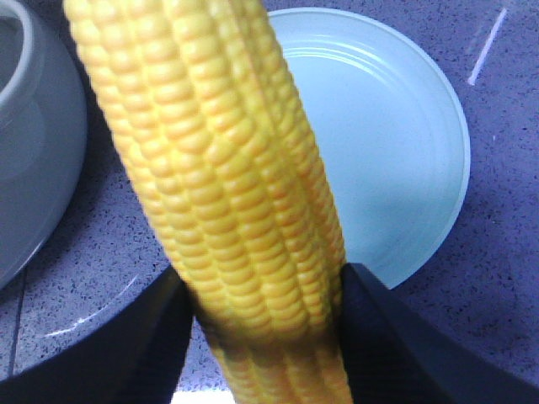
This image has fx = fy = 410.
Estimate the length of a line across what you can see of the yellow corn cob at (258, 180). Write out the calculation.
Physical size: about 4.2 cm
Endpoints: (151, 224), (318, 157)
Apparent size = sqrt((318 - 151)^2 + (224 - 157)^2) = 180 px
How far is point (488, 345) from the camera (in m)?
0.227
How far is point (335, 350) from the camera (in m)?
0.114
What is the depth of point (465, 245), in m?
0.244
